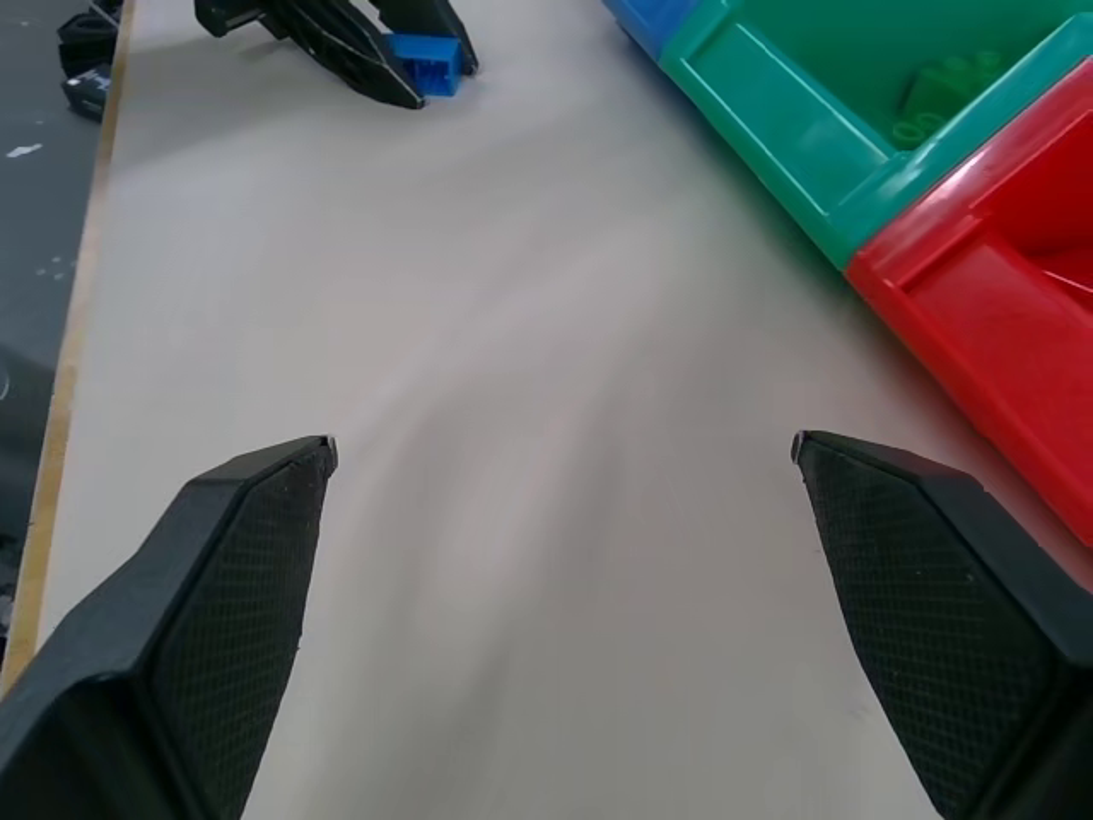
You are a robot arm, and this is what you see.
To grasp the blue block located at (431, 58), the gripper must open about 2.3 cm.
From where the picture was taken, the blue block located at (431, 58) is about 25.8 cm away.
